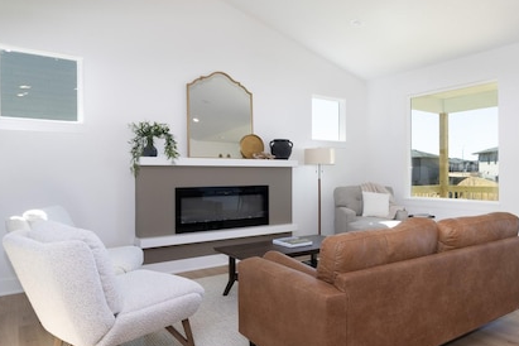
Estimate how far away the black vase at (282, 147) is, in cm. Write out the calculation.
Opposite edges: (269, 147), (293, 147)
Actual span ≈ 32.9 cm
Apparent span = 293 − 269 = 24 px
Focal length ≈ 380 px
Distance = focal length × actual span / apparent span = 380 × 32.9 / 24 = 520.9 cm
